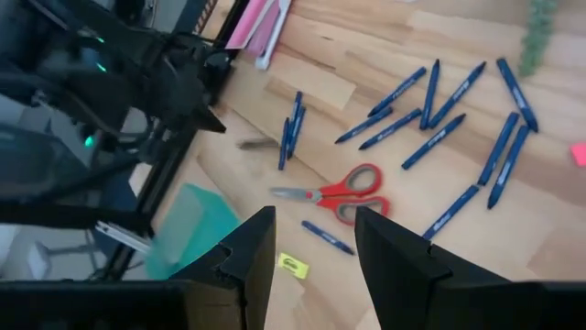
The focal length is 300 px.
Input: Dragging a cursor across the photo from the right edge to the left edge, which would it pass first, the blue crayon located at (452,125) or the red scissors?
Output: the blue crayon
Input: When a scanner sweeps this picture from top to bottom, does it reach the red scissors earlier than the blue crayon?
Output: no
Input: From the camera's view, which way should the blue crayon be slid if it is meant to get closer to the red scissors sideways: left or right?
Output: left
